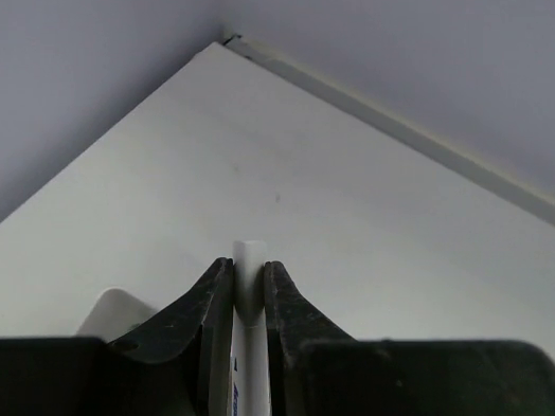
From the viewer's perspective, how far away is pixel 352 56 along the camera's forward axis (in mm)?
456

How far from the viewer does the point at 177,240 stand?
35.6 cm

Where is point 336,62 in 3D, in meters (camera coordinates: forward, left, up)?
(0.473, -0.066, 0.163)

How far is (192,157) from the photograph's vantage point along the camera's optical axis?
40.3 cm

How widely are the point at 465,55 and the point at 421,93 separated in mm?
61

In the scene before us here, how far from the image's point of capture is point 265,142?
42.0 cm

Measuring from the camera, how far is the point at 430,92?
0.432 metres

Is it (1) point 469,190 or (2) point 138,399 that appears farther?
(1) point 469,190

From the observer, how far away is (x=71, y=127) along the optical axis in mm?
391

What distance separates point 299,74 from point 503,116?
0.727 feet

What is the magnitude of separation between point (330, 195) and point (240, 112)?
132 mm

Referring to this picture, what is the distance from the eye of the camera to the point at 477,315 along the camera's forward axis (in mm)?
346

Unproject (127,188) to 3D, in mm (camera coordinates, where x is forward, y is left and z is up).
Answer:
(378, 138, 17)

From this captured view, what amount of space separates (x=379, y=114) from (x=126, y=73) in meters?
0.273

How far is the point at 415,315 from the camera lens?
13.44 inches

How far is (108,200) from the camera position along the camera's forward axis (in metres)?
0.370

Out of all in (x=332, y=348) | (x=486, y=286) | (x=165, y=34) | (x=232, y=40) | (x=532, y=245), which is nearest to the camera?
(x=332, y=348)

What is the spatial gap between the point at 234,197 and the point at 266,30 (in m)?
0.232

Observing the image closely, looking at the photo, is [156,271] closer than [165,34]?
Yes

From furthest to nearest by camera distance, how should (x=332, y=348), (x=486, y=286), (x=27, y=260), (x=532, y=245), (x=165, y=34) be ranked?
(x=165, y=34) > (x=532, y=245) > (x=486, y=286) > (x=27, y=260) > (x=332, y=348)

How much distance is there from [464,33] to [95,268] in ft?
1.239

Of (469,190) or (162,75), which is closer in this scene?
(469,190)

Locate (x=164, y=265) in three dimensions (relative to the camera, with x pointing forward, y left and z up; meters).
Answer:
(0.343, 0.095, -0.048)
